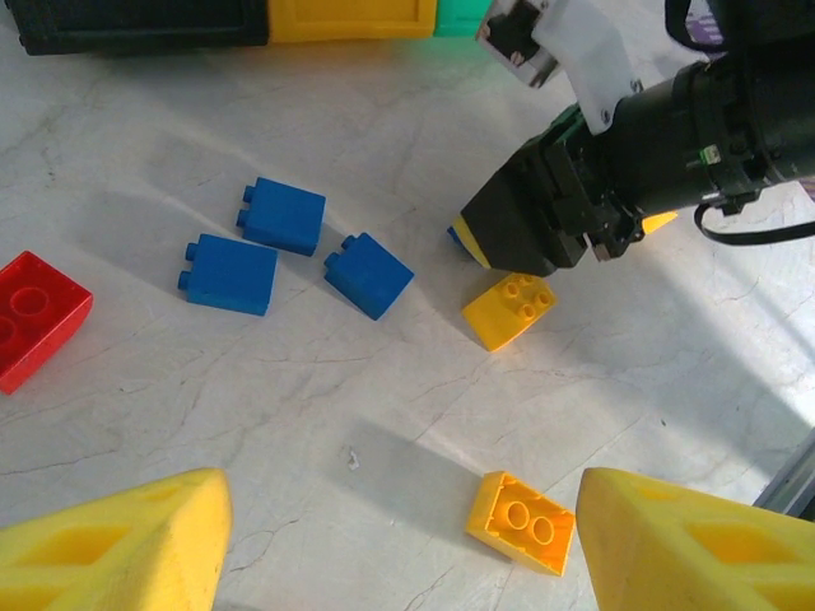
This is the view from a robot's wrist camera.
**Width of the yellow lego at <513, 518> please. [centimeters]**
roughly 3.3 cm

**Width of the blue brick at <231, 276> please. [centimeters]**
roughly 3.8 cm

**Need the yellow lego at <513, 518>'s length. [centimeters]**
roughly 5.1 cm

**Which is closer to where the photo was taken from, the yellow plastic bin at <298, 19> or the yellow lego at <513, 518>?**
the yellow lego

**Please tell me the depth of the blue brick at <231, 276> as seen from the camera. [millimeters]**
roughly 242 mm

